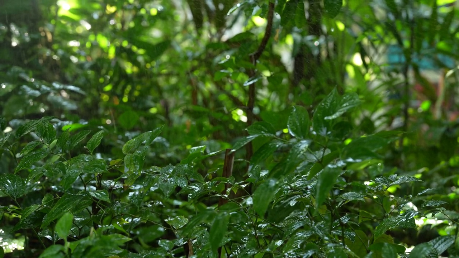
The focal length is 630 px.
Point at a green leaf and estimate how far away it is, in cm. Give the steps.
Pixel: (66, 207)
Edge pixels: (41, 224), (88, 196)
Size in pixels = √((88 − 41)² + (224 − 196)²) = 55 px
Physical size ≈ 11.5 cm
Depth = focal length × physical size / size in pixels = 630 × 11.5 / 55 = 131.7 cm
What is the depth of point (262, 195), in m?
1.203
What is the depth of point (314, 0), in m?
1.635
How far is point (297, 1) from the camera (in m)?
1.514
